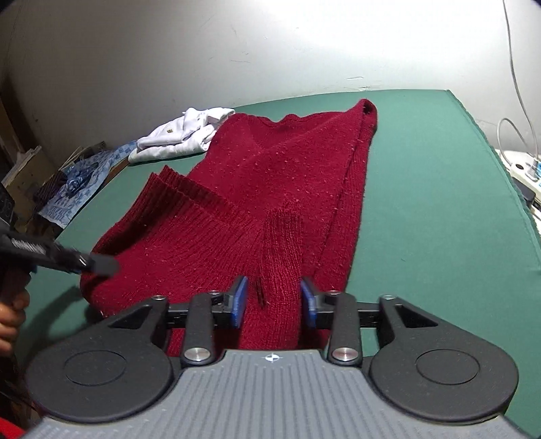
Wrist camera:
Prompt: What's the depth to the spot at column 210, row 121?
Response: approximately 0.456 meters

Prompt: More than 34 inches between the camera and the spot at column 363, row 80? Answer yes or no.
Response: no

